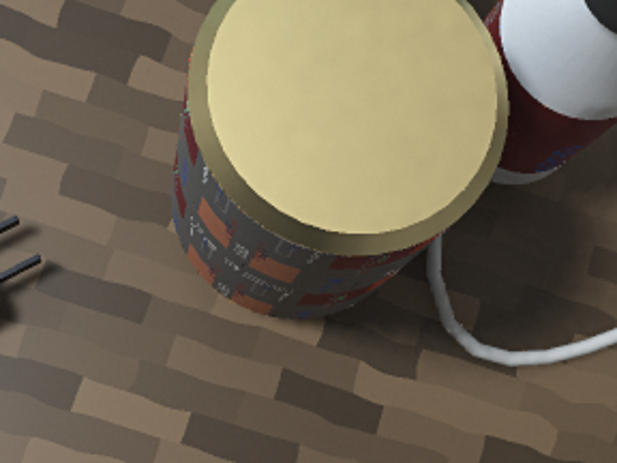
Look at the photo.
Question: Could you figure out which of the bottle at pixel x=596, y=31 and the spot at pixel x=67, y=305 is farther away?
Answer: The spot at pixel x=67, y=305.

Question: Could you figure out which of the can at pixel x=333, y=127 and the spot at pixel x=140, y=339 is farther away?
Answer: The spot at pixel x=140, y=339.

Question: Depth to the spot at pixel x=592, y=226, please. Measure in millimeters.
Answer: Around 406 millimeters.

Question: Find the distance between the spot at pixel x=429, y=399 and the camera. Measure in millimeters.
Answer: Around 387 millimeters.

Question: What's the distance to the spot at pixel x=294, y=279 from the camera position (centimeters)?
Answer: Around 32.0 centimeters.

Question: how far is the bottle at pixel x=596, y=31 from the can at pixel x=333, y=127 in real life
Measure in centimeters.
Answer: Around 7.2 centimeters.

